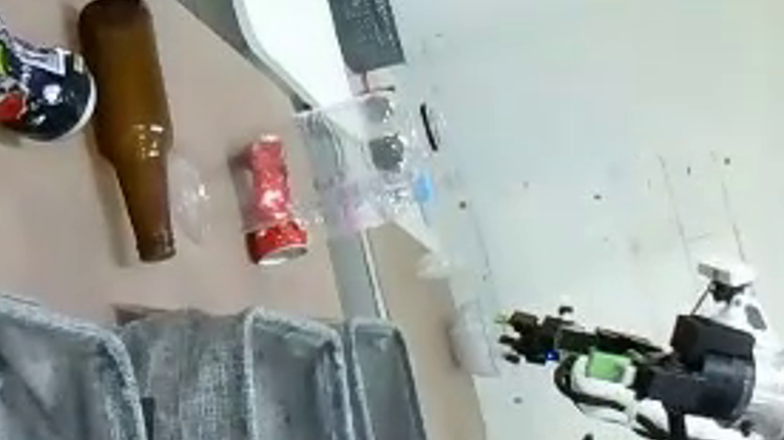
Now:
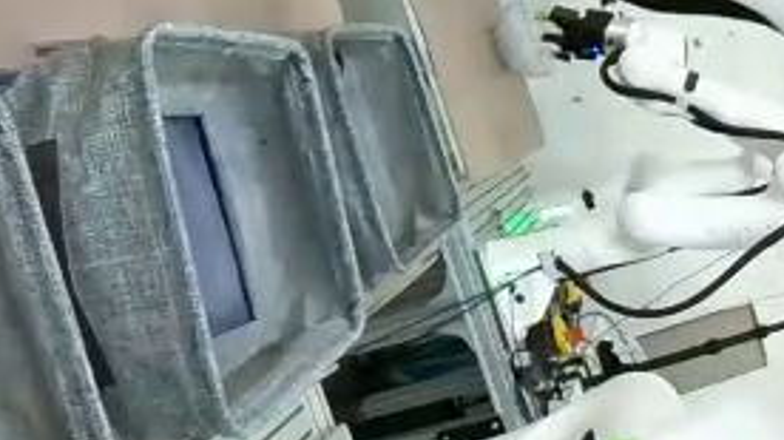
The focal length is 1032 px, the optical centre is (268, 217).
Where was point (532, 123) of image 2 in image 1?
[477, 420]
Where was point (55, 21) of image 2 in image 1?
[132, 287]
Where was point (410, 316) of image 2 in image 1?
out of view
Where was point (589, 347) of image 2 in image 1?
out of view
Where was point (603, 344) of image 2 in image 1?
out of view
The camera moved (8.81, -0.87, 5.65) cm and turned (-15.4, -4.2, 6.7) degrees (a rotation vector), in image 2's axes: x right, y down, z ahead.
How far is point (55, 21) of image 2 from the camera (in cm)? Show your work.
Match in image 1: (132, 287)
Lens distortion: small
With the camera's turn undone = (132, 287) rotated by (15.4, 4.2, -6.7) degrees = (200, 19)
Parallax in x = 200 - 55 = 145 px
Pixels from centre = 200 - 268 = -68 px
Depth = (focal length * move right - pixels from centre * move ahead) / parallax = (1032 * 8.81 - (-68) * 5.65) / 145 = (9091.92 - (-384.2)) / 145 = 9476.12 / 145 = 65.4 cm
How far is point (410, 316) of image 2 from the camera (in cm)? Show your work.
Match in image 1: out of view, so can't triangulate
Depth by eye ≈ 214.3 cm
